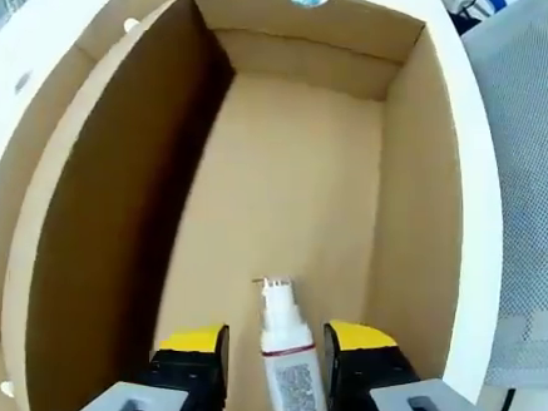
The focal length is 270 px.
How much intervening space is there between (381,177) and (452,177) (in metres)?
0.087

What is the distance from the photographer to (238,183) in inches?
6.79

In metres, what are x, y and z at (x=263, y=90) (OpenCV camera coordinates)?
(-0.008, -0.091, 0.196)

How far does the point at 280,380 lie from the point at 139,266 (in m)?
0.104

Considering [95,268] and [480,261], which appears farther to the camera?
[480,261]

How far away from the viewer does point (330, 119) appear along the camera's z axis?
191mm

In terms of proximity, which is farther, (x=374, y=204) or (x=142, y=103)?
(x=374, y=204)

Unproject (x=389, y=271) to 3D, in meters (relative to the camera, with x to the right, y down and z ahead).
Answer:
(0.062, 0.035, 0.130)

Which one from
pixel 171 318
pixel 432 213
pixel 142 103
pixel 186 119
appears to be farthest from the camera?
pixel 186 119

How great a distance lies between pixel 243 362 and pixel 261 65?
21.0cm

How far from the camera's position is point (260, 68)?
0.624 ft

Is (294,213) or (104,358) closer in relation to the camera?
(104,358)

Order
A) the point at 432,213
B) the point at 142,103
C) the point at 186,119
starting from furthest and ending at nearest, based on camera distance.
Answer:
1. the point at 186,119
2. the point at 142,103
3. the point at 432,213

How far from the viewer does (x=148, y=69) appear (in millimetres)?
116

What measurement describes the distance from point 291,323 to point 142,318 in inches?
3.98

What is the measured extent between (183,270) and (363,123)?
0.167 m

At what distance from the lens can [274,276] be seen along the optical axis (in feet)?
0.513

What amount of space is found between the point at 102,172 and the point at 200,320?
10.1 cm

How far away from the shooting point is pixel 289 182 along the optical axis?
174mm

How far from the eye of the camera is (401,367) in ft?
0.210

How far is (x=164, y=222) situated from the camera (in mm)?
160

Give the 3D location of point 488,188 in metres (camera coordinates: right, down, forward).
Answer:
(0.194, -0.016, 0.181)

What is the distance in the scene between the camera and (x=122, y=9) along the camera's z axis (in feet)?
0.459
